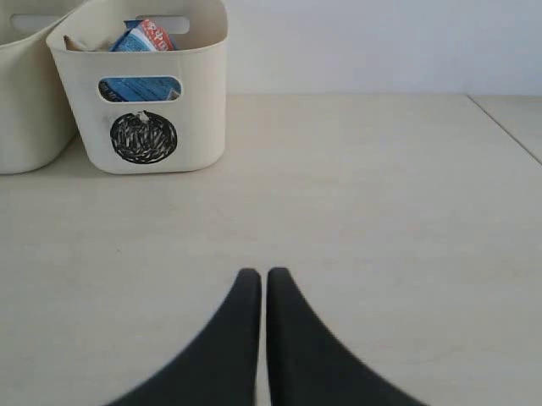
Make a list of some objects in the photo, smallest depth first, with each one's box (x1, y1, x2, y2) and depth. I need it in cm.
- blue snack bag: [99, 19, 181, 102], 42.4 cm
- white plastic bin: [47, 0, 228, 174], 44.3 cm
- white plastic bin: [0, 0, 81, 174], 45.2 cm

